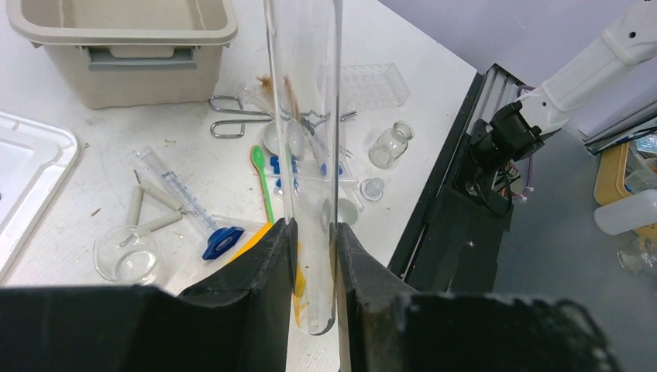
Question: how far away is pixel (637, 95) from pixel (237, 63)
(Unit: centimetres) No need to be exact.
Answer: ~81 centimetres

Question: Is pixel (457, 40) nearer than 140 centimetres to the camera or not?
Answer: yes

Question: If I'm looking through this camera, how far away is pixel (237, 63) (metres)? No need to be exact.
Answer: ~0.56 metres

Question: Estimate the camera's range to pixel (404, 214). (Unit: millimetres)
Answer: ~532 millimetres

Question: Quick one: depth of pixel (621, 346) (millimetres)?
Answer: ~552 millimetres

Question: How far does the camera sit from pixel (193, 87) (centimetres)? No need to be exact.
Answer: ~46 centimetres

